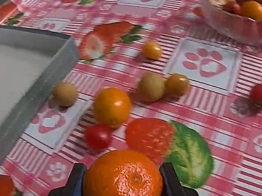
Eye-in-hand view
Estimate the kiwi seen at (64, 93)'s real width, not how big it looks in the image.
about 2.7 centimeters
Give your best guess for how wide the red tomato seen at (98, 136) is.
about 2.4 centimeters
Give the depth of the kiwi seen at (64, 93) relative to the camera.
about 22.5 centimeters
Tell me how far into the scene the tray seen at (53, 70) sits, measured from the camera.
about 24.1 centimeters
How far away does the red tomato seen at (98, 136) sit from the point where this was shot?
about 18.9 centimeters
